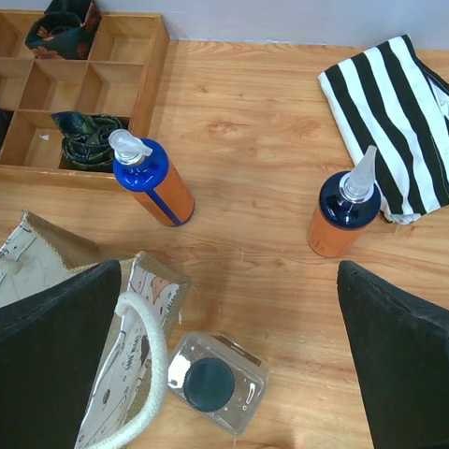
<question>Robot, how far are your fingertips from the bag seen at (41, 254)?
A) 0.129 m
B) 0.259 m</question>
<answer>B) 0.259 m</answer>
